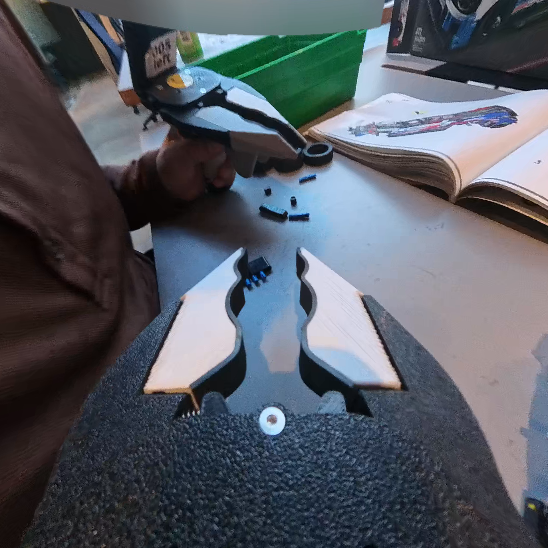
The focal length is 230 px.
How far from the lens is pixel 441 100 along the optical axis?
1.258 feet

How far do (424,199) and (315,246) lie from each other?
0.13 metres

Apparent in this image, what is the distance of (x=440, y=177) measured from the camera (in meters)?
0.24

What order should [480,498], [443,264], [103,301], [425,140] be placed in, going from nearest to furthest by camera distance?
1. [480,498]
2. [103,301]
3. [443,264]
4. [425,140]

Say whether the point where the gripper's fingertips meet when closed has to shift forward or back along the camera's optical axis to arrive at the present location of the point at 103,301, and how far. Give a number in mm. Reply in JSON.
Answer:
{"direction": "forward", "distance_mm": 20}

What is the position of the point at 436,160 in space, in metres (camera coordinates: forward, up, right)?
(0.231, 0.114, 0.163)

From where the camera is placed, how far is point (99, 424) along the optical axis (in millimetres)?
54

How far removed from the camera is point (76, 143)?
0.20 meters

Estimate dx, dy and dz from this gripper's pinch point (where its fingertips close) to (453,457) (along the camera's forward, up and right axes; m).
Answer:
(-0.103, -0.054, 0.039)

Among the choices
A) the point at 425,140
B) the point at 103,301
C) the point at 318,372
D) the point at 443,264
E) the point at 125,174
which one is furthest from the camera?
the point at 125,174

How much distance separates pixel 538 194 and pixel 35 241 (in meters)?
0.36

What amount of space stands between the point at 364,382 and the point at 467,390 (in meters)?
0.13

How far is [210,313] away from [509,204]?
26.9 cm

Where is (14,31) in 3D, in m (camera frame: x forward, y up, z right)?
(0.171, 0.181, -0.193)

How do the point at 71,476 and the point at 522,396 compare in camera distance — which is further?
the point at 522,396

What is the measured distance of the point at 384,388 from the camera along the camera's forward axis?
2.48 inches

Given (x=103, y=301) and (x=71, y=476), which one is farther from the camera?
(x=103, y=301)

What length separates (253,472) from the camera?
0.04m

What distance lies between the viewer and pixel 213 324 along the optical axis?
0.08 meters

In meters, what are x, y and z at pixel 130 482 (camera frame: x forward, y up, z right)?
(0.043, -0.039, -0.027)

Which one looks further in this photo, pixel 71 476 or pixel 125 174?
pixel 125 174

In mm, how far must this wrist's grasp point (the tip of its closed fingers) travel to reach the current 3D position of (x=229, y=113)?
158

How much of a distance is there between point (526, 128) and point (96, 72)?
7014mm

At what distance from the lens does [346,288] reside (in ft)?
0.33

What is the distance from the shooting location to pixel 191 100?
21.8 cm

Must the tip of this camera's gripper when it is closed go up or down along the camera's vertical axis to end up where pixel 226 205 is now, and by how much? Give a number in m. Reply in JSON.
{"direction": "up", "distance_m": 0.080}

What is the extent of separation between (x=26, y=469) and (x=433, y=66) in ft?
2.60
